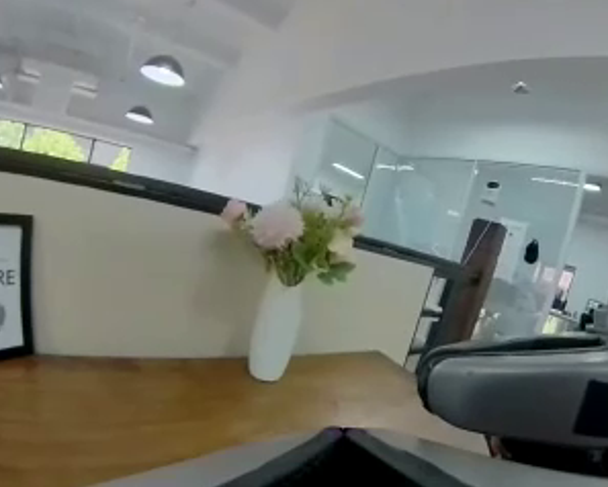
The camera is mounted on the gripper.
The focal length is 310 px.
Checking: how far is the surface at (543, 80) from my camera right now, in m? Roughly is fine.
1.38 metres
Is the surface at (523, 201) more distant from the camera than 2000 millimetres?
yes
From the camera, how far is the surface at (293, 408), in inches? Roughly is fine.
17 inches
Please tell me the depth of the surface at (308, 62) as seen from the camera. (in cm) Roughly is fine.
308 centimetres
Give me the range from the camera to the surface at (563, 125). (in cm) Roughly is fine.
250 centimetres
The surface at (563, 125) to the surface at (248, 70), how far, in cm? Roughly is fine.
408 centimetres
